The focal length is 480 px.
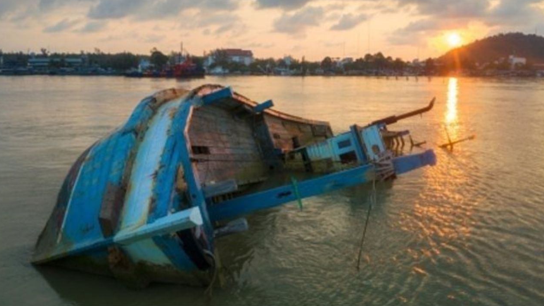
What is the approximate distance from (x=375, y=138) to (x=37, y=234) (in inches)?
370

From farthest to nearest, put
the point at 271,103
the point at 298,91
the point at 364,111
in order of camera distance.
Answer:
the point at 298,91 → the point at 364,111 → the point at 271,103

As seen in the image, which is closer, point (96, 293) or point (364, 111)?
point (96, 293)

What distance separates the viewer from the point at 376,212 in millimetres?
11790

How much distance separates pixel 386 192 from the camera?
13.7 meters

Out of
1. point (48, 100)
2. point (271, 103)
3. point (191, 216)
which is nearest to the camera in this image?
point (191, 216)

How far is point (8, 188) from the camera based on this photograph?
44.4ft

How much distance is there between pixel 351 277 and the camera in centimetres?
810

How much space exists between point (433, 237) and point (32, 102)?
42771mm

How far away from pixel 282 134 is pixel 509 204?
7.23 meters

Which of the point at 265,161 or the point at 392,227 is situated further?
the point at 265,161

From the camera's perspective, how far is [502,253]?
9111 millimetres

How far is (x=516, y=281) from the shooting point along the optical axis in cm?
797

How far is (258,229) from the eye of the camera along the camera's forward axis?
10570mm

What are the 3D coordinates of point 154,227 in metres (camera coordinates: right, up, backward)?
(-1.58, -1.00, -6.41)

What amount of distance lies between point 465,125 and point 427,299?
24581mm

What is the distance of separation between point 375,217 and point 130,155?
6066mm

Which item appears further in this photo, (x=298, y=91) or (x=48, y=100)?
(x=298, y=91)

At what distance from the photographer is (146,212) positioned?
22.8 ft

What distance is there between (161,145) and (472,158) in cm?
1420

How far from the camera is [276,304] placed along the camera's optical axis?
7.23m

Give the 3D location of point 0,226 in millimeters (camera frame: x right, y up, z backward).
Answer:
(-5952, -1606, -10435)

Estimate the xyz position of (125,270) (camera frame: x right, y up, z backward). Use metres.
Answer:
(-2.23, -1.79, -7.23)
